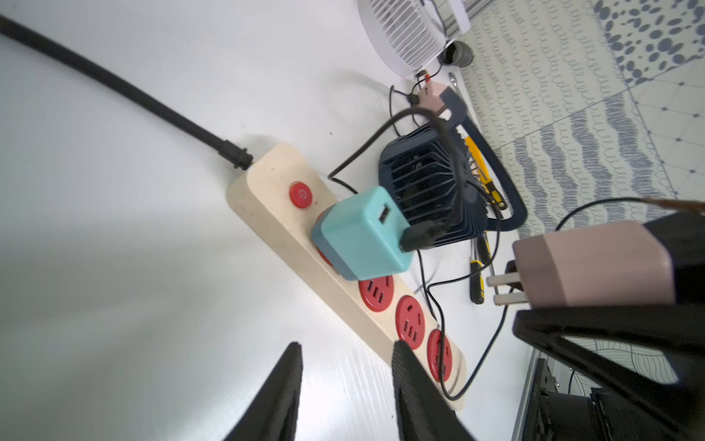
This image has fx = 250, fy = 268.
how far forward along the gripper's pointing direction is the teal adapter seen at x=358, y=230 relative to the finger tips around 5 centimetres
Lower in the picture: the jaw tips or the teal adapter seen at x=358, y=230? the jaw tips
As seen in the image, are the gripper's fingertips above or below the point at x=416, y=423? above
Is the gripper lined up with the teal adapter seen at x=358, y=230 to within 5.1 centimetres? yep
